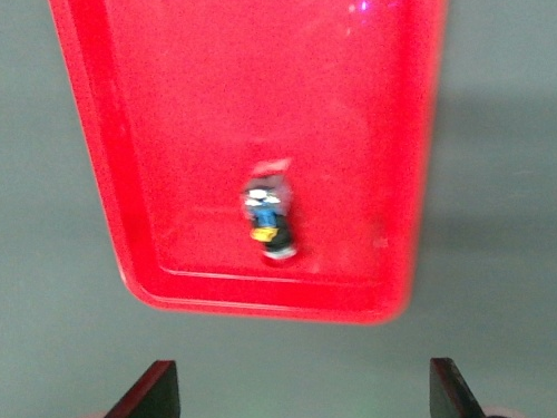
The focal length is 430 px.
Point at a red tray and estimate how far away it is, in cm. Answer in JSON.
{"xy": [216, 64], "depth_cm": 33.2}
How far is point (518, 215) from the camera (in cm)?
37.1
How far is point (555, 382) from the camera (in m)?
0.456
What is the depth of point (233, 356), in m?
0.479
